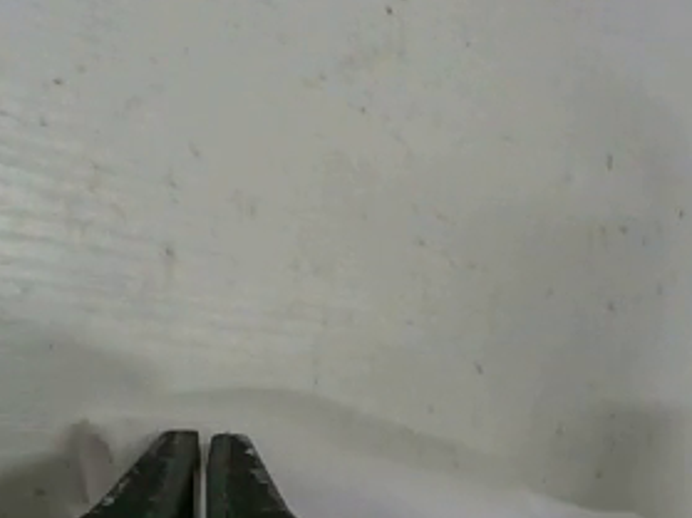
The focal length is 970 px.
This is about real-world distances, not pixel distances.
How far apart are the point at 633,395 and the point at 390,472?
0.121 m

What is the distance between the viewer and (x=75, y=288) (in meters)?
0.141

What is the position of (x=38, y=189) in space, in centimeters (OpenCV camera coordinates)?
(-4.4, -1.0, 13.6)

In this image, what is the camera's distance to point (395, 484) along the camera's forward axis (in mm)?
196

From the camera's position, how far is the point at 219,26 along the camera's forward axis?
0.165 m

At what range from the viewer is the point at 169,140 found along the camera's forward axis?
0.156 m

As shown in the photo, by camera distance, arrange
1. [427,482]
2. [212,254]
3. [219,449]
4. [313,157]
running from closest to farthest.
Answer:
[219,449]
[212,254]
[313,157]
[427,482]

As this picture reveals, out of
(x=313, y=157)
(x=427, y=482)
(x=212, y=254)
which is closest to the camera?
(x=212, y=254)

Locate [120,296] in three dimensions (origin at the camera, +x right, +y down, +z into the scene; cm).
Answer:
(-3.5, 0.6, 14.7)

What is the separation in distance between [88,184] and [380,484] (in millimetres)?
88

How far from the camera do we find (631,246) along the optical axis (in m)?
0.290

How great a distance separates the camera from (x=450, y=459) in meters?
0.217

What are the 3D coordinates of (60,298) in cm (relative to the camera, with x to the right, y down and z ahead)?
(-4.2, 0.6, 13.9)

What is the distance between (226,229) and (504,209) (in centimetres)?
9.1

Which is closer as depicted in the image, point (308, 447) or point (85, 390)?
point (85, 390)

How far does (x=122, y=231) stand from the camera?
0.485 ft

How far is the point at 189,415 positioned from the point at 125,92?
0.053 metres

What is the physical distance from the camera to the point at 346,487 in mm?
185

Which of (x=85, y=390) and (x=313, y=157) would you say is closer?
(x=85, y=390)

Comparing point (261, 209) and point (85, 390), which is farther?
point (261, 209)

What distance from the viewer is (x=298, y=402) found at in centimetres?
17.8

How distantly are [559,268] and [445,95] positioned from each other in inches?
2.51
